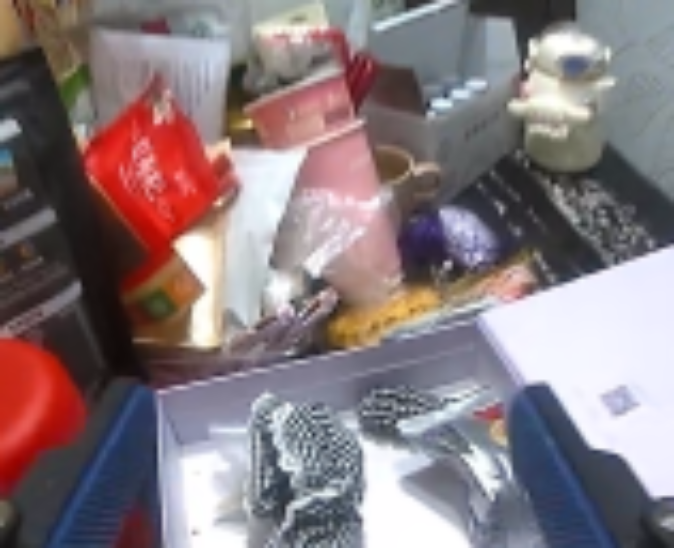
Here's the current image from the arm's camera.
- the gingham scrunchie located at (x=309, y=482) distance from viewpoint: 0.301 m
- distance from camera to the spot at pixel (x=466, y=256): 0.524 m
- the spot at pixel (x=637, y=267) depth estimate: 0.423 m
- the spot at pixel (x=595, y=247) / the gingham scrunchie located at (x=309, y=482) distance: 0.393 m
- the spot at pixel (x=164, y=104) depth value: 0.496 m
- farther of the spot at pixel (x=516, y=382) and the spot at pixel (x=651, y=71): the spot at pixel (x=651, y=71)
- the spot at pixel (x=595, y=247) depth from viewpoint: 0.564 m
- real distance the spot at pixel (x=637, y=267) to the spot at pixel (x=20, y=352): 0.406 m
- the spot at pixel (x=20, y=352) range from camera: 0.278 m
